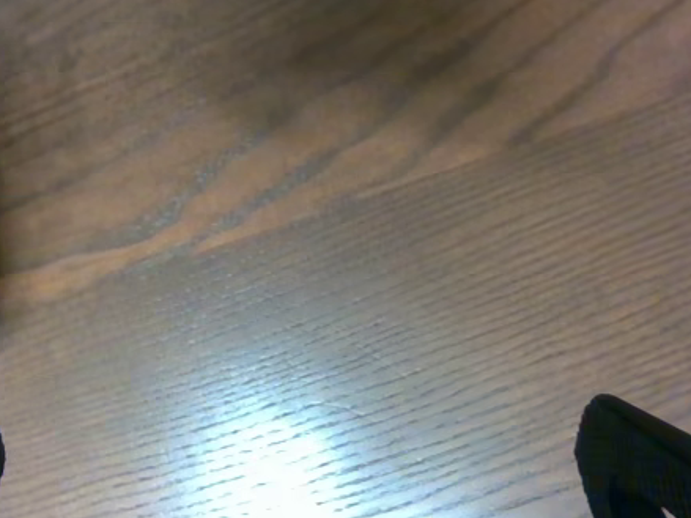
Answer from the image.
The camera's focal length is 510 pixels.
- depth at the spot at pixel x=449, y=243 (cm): 21.8
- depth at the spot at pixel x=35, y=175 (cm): 22.3
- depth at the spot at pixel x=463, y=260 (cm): 21.8
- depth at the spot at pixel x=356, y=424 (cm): 22.6
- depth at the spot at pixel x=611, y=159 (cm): 21.3
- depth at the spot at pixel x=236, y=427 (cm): 22.8
